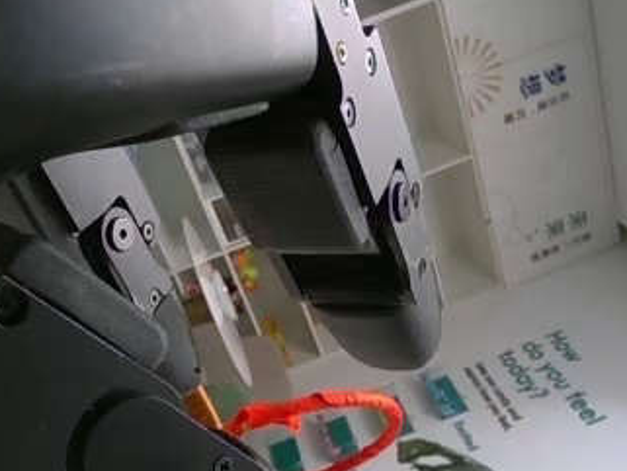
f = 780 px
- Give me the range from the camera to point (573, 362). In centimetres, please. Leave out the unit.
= 365
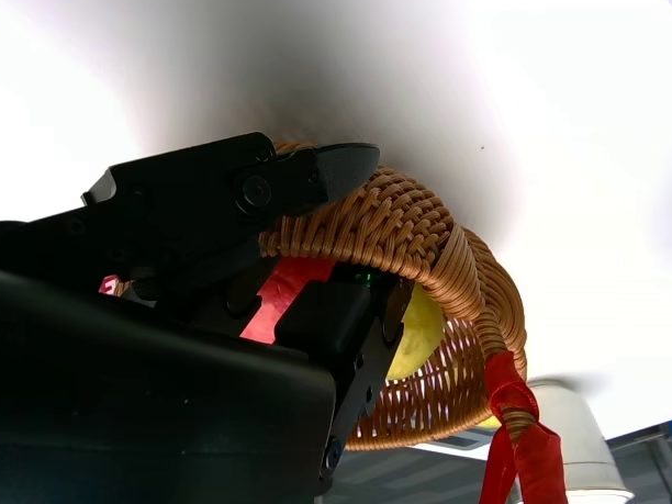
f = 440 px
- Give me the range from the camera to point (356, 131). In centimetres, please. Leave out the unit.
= 21
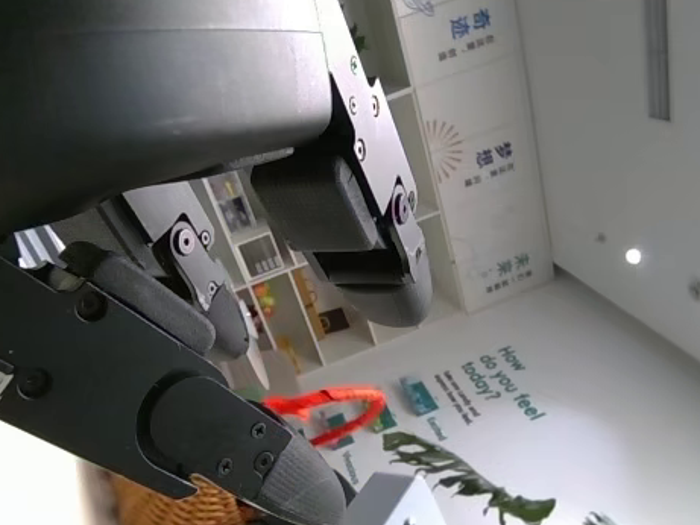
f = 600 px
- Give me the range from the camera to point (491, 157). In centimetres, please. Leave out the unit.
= 402
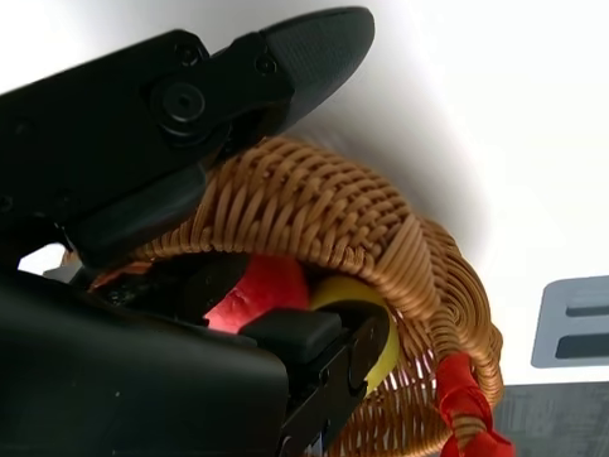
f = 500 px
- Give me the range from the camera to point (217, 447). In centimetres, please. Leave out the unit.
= 7
